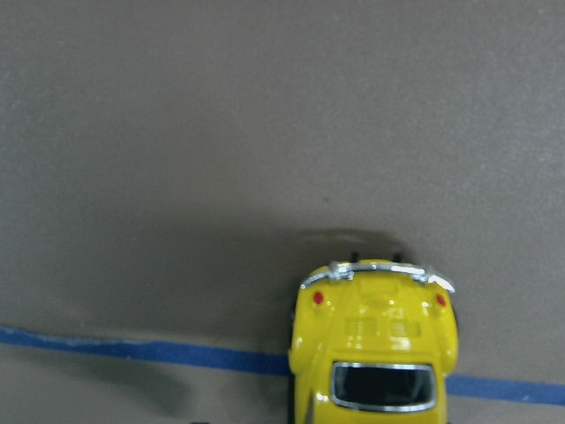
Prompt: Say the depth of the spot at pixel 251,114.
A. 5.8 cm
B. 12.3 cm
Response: B. 12.3 cm

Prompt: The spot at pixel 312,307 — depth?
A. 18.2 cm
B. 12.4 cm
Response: B. 12.4 cm

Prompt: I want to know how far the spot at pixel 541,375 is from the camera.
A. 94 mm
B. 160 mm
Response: B. 160 mm

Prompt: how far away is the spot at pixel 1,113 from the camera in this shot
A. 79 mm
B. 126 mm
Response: B. 126 mm

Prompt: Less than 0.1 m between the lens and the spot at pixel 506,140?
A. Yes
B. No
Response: B. No

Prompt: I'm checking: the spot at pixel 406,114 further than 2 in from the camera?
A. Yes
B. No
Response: A. Yes

